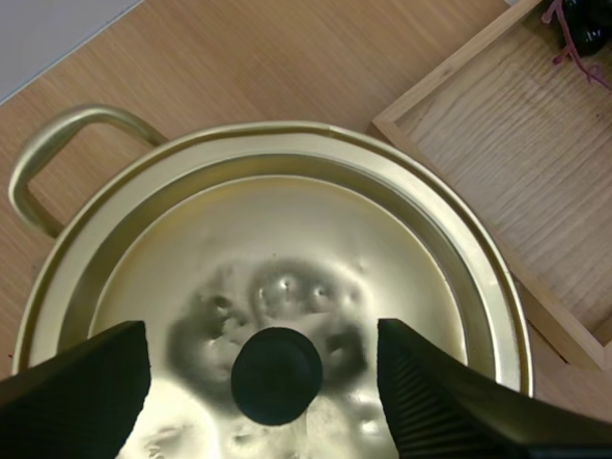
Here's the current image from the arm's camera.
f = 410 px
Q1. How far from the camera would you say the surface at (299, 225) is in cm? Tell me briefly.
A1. I'd estimate 14.4 cm.

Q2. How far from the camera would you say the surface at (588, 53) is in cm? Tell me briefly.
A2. I'd estimate 21.5 cm.

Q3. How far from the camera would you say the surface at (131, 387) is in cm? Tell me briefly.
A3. I'd estimate 10.7 cm.

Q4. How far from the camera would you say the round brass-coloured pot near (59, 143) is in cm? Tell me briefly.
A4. I'd estimate 13.1 cm.

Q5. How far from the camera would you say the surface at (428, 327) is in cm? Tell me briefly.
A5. I'd estimate 13.8 cm.

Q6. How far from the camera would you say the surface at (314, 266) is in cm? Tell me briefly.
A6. I'd estimate 13.9 cm.

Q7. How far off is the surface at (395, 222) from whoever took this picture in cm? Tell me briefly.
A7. It's about 14.6 cm away.

